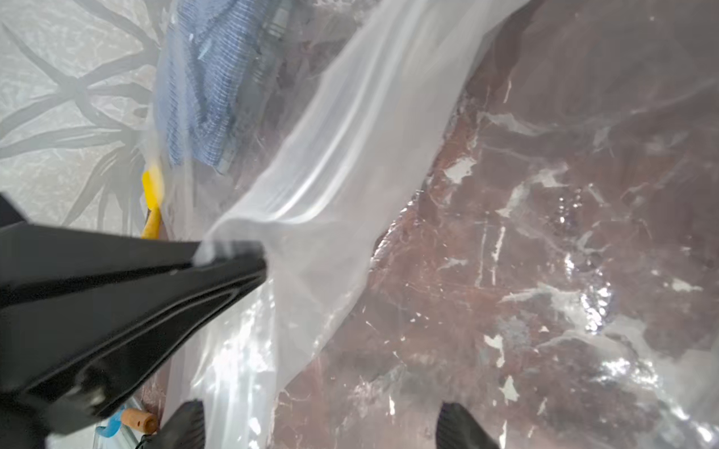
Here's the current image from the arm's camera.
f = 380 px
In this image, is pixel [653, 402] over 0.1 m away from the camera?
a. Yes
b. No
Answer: a. Yes
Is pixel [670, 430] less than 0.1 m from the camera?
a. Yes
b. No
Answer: b. No
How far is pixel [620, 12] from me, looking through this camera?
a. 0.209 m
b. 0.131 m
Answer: a. 0.209 m
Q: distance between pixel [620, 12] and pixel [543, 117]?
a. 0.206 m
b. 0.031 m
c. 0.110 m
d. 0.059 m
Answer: d. 0.059 m
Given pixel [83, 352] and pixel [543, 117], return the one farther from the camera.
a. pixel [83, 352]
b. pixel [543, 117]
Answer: b. pixel [543, 117]
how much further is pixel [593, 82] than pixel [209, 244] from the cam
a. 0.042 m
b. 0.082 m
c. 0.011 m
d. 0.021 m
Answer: b. 0.082 m
